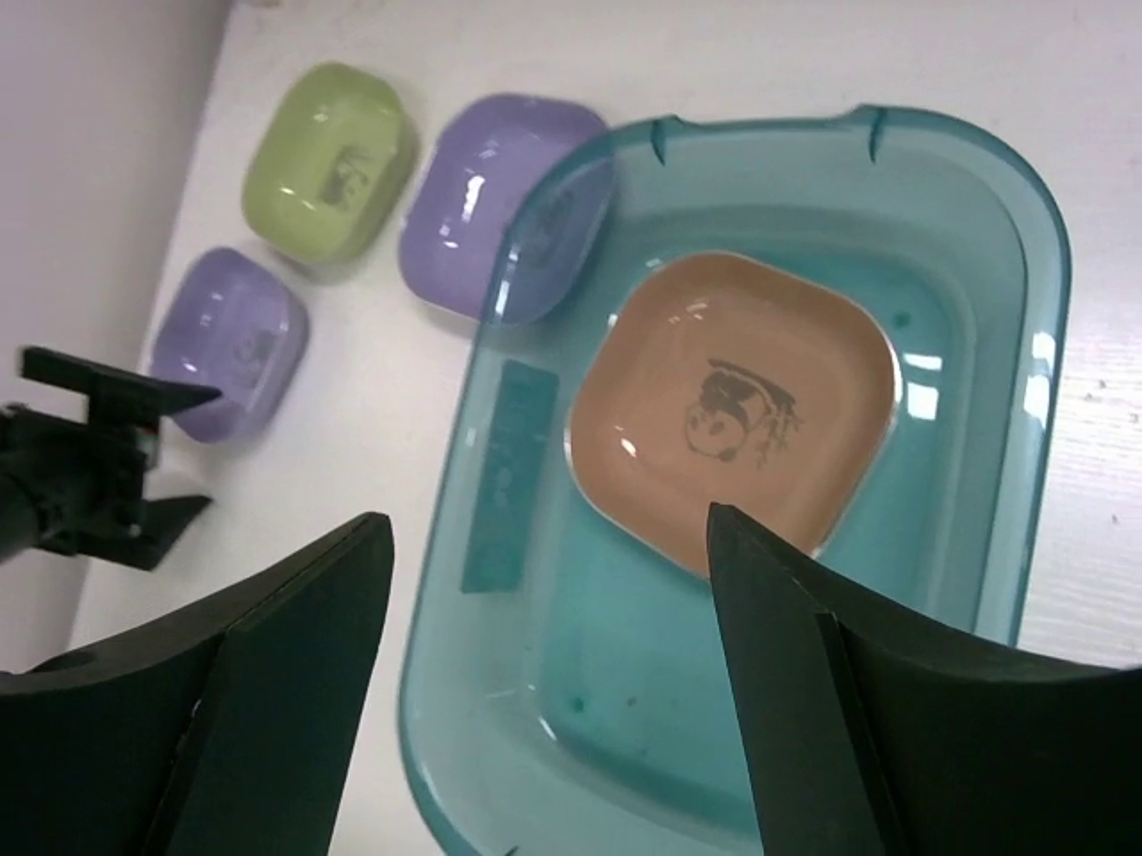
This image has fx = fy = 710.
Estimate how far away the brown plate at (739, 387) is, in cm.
32.8
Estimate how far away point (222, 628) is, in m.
0.084
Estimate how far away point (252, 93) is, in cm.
62.3
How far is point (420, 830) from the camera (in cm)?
42.7
